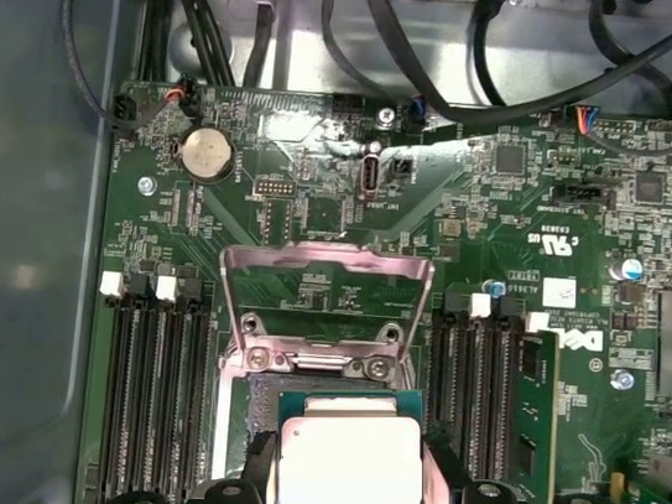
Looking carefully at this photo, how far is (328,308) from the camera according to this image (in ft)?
0.645

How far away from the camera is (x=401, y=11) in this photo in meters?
0.222

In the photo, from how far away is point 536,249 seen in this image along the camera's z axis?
201 millimetres

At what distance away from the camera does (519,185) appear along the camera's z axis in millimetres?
203

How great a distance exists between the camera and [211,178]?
0.194 m

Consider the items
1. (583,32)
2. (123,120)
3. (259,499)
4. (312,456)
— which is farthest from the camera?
(583,32)

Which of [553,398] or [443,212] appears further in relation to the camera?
[443,212]

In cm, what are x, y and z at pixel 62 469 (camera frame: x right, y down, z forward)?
(-10.4, 8.3, 18.2)

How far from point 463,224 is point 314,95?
81 millimetres

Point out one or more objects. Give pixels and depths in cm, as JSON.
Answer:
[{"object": "cpu", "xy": [348, 471], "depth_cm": 15.0}]

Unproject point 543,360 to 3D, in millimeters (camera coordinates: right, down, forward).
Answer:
(72, 38, 172)

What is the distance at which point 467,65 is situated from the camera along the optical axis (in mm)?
220

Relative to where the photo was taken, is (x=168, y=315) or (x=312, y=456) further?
(x=168, y=315)

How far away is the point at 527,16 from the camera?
222 millimetres

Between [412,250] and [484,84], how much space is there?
79 mm

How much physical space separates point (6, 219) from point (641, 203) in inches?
9.12

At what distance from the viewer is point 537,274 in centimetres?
20.1

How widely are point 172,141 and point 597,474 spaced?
8.42 inches
